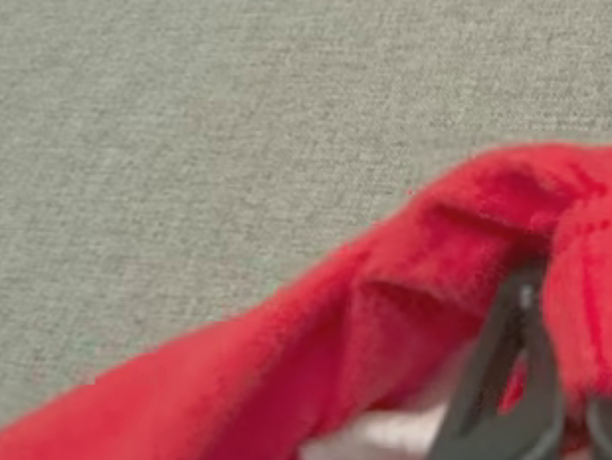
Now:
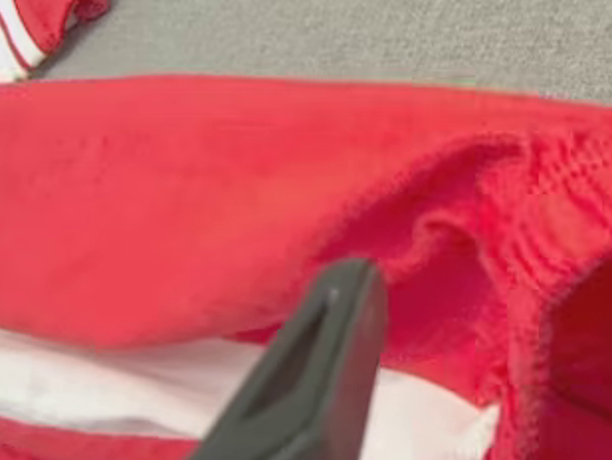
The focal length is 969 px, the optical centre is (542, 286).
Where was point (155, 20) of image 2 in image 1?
out of view
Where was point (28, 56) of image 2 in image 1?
out of view
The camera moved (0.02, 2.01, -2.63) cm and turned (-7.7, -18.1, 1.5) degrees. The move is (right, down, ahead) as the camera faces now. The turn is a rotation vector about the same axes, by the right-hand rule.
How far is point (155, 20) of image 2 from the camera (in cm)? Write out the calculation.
Same point in image 1: out of view, so can't triangulate
Depth ≈ 35.2 cm
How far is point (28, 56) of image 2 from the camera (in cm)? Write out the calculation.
Same point in image 1: out of view, so can't triangulate
Depth ≈ 37.2 cm
